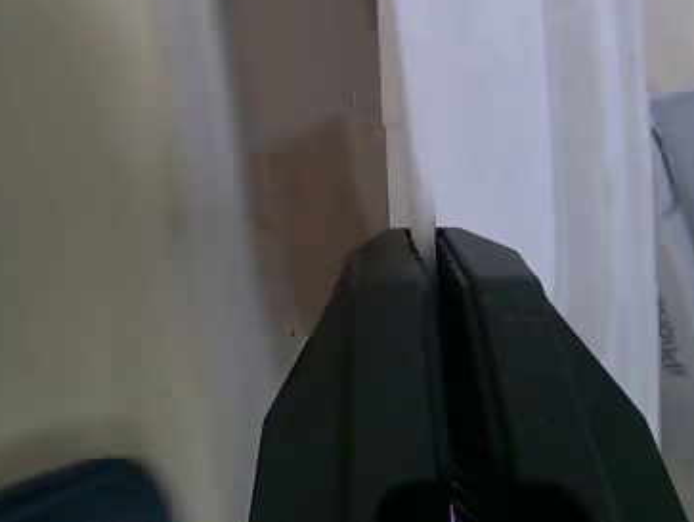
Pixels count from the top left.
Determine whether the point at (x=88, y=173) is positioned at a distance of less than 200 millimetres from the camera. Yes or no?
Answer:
yes
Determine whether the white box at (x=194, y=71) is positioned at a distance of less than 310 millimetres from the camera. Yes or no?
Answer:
yes
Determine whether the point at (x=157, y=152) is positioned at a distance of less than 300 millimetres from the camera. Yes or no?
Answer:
yes
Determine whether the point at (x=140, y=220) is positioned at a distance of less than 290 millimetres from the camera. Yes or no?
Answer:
yes
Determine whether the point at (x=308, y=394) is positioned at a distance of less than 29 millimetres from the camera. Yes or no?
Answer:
no
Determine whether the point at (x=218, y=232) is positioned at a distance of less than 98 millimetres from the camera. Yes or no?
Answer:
no
